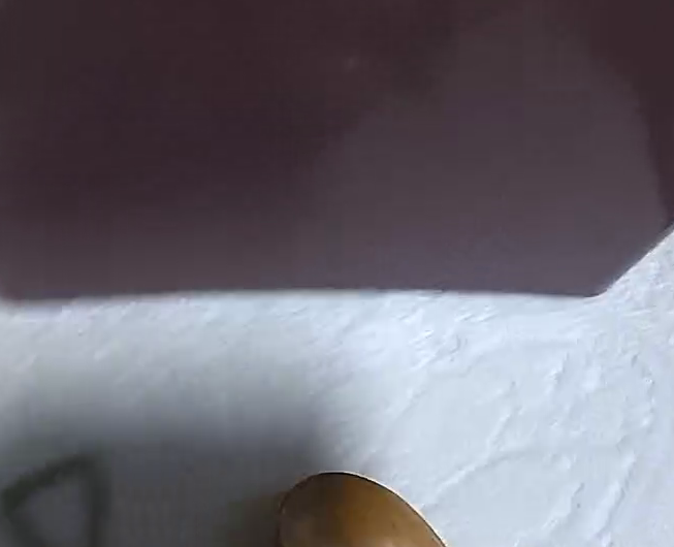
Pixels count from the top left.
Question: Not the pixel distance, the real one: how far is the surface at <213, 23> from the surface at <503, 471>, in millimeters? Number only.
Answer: 110

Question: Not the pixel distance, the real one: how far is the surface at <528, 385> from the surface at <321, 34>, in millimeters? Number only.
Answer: 103

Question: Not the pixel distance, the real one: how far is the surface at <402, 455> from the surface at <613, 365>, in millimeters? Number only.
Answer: 66

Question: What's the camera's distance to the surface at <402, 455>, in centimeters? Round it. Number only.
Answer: 13

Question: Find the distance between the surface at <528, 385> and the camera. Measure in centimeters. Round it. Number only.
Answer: 15

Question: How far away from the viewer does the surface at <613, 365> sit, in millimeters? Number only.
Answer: 156

